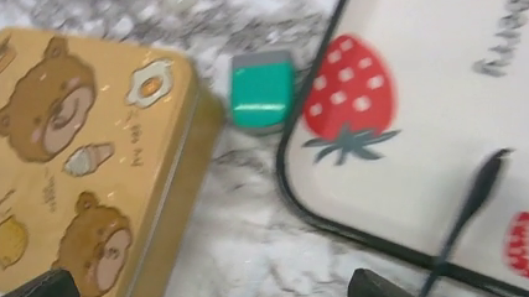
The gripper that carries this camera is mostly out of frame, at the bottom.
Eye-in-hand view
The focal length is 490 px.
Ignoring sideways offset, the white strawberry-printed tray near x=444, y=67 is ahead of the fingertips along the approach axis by 7.2 inches.
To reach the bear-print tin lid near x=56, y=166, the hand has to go left.
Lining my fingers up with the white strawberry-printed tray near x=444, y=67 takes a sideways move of 5.6 inches to the right.
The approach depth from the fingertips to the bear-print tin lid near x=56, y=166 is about 6.0 inches.
